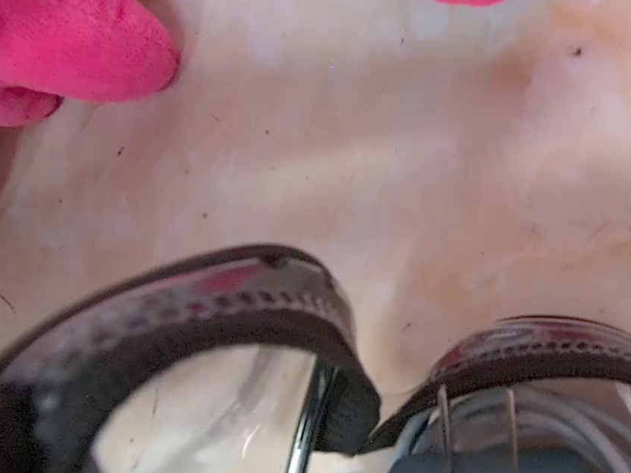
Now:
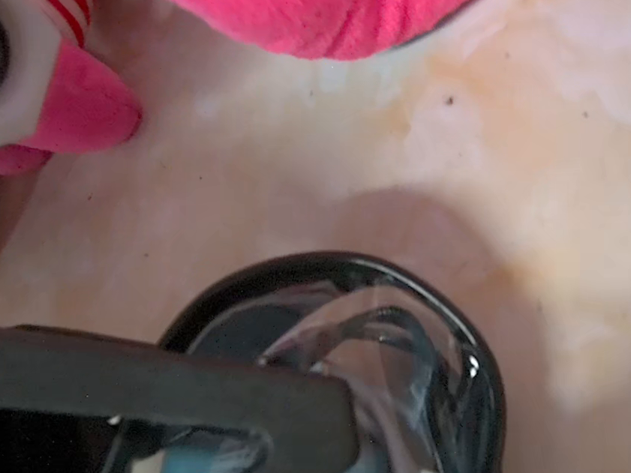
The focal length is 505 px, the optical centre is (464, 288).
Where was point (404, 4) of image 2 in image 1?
out of view
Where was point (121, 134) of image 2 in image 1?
[159, 81]
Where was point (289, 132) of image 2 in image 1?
[378, 82]
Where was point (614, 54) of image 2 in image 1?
out of view
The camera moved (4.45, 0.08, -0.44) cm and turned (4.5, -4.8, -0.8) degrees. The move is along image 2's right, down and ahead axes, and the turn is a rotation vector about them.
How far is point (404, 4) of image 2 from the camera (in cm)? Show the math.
Match in image 1: out of view, so can't triangulate
Estimated depth ≈ 11.4 cm
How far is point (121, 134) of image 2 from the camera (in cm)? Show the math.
Match in image 1: (159, 81)
Lens distortion: small, but non-square pixels can throw off triangulation
Estimated depth ≈ 20.7 cm
